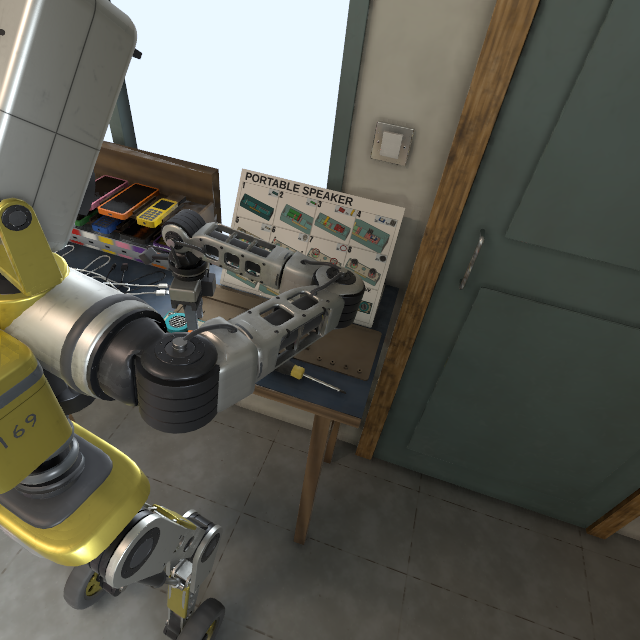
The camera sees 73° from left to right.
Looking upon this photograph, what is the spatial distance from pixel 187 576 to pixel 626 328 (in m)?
1.255

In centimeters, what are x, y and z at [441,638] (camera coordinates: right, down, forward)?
(38.1, 100.0, 134.5)

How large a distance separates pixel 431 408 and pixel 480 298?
1.612 ft

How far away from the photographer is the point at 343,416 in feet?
2.908

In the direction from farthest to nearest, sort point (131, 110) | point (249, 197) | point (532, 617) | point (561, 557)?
point (561, 557) > point (532, 617) > point (131, 110) > point (249, 197)

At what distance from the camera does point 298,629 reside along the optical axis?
1.322m

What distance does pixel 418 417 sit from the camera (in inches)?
60.20

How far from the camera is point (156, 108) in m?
1.155

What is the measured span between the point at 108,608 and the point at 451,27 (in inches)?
69.66

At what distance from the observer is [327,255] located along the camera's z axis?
1073mm

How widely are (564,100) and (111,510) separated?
1.066 m

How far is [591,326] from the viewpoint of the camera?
108.8 cm

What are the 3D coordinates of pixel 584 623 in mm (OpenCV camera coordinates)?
(875, 1004, 1417)

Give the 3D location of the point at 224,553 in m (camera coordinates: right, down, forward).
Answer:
(-0.325, 0.794, 1.456)

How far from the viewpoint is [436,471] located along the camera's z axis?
170.5 cm

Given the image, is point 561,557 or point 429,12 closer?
point 429,12

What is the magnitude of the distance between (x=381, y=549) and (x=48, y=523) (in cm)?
120.5

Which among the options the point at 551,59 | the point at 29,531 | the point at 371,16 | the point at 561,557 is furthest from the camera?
the point at 561,557

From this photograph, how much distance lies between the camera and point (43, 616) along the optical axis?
127.9cm

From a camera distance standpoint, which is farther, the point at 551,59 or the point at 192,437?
the point at 192,437

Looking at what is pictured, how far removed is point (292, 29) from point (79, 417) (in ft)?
5.338

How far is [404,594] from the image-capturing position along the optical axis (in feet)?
4.669
